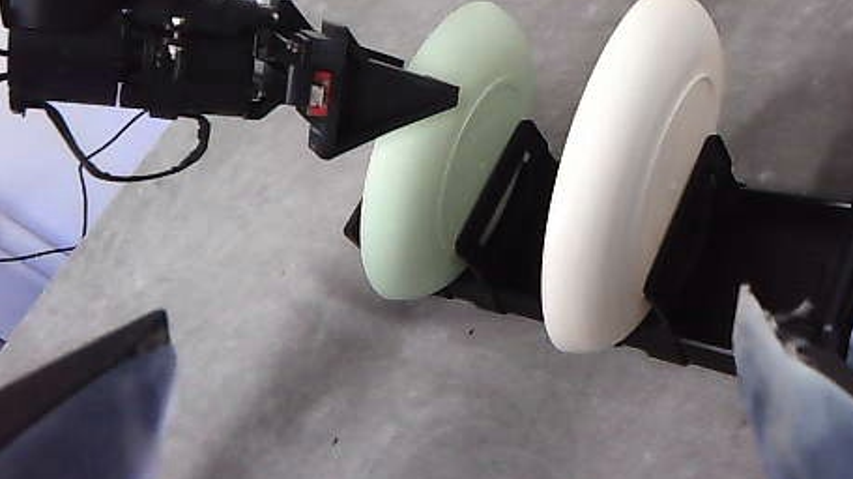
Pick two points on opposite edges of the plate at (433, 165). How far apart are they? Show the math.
Physical span ~ 18.6 cm
Edges: (380, 295), (502, 9)
Apparent span = sqrt((502 - 380)**2 + (295 - 9)**2) = 311 px
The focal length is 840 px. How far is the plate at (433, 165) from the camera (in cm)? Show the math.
Depth = focal length * physical span / apparent span = 840 * 18.6 / 311 = 50.2 cm
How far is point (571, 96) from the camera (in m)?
0.671
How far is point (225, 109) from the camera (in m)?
0.411
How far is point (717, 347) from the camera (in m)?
0.464
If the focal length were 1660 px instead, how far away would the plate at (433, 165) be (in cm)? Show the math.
Depth = focal length * physical span / apparent span = 1660 * 18.6 / 311 = 99.3 cm
